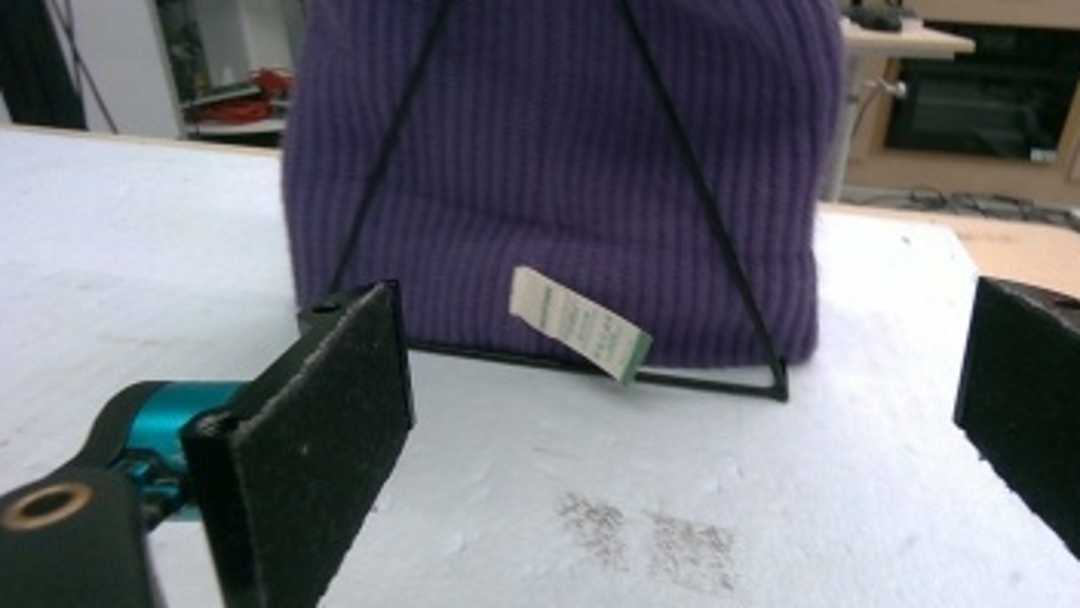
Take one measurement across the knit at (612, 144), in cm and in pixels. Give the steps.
Real size: about 20.0 cm
Endpoints: (283, 144), (826, 144)
Size in pixels = 826 - 283 = 543 px
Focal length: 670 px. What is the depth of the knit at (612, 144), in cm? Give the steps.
Distance = focal length * real size / size in pixels = 670 * 20.0 / 543 = 24.7 cm
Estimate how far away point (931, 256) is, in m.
0.38
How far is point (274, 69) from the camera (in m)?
2.77
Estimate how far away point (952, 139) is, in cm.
246.7
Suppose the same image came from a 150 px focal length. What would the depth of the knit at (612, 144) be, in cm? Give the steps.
Distance = focal length * real size / size in pixels = 150 * 20.0 / 543 = 5.5 cm
